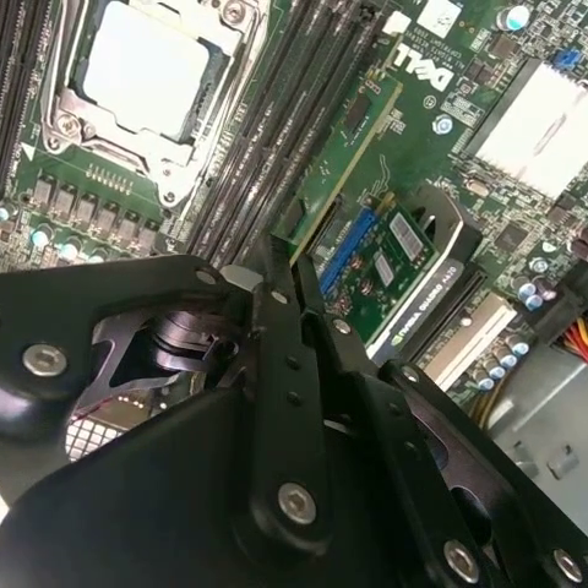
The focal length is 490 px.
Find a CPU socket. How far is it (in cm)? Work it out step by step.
Pixel: (142, 88)
Edges: (57, 36), (232, 110)
Size in the image = √((232 - 57)² + (110 - 36)²) = 190 px
Actual size ≈ 7.5 cm
Distance = focal length × actual size / size in the image = 490 × 7.5 / 190 = 19.3 cm
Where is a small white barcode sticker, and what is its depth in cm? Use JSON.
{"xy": [401, 229], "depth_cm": 18.8}
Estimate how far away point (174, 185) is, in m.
0.22
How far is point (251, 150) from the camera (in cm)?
21.3
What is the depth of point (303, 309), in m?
0.14
